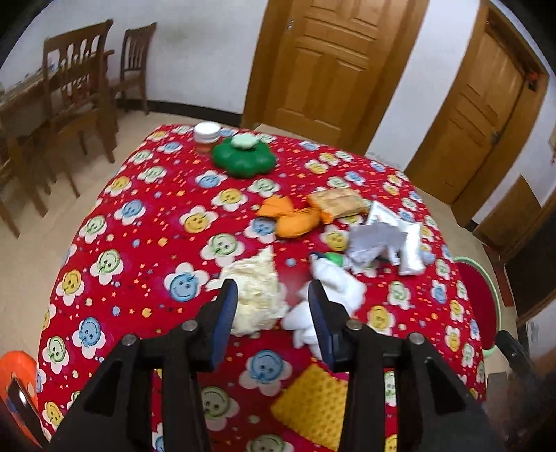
distance from the red flowered tablecloth seen at column 146, row 223 to the cream crumpled wad seen at column 257, row 289: 14.6cm.
estimated 3D distance, the white crumpled tissue seen at column 334, row 292 to the white pouch seen at column 412, row 250: 13.6cm.
the yellow sponge cloth seen at column 309, row 407 observed depth: 11.3cm.
